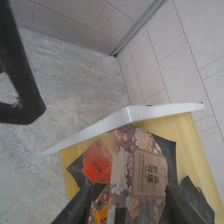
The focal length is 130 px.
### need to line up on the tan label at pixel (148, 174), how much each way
You'd go 0.6in right and 0.1in up.

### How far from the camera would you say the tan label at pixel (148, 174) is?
It's about 4.1in away.

